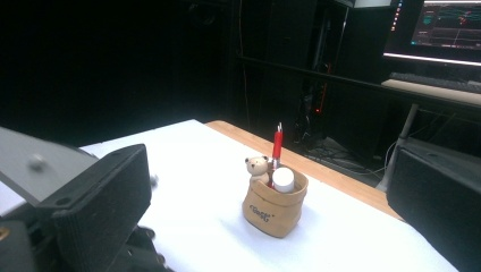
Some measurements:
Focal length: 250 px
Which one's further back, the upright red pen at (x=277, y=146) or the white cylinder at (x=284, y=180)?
the upright red pen
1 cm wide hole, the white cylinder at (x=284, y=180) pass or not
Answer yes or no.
no
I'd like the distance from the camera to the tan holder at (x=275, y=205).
around 31.3 cm
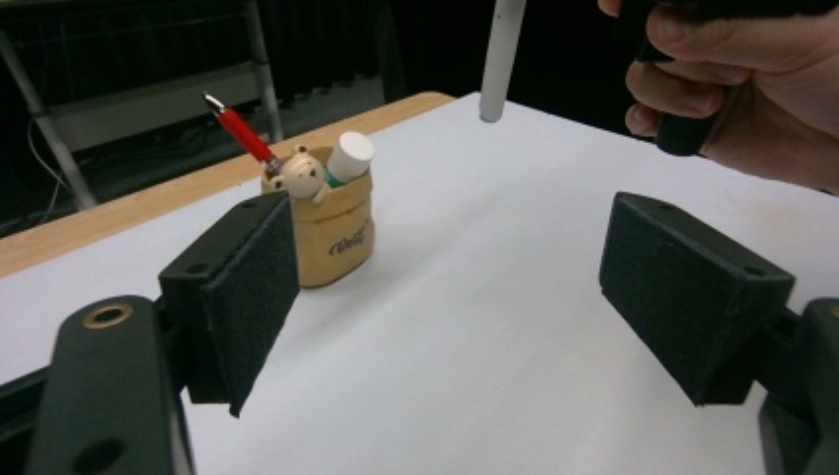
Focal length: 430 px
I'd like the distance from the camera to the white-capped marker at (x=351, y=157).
around 27.9 cm
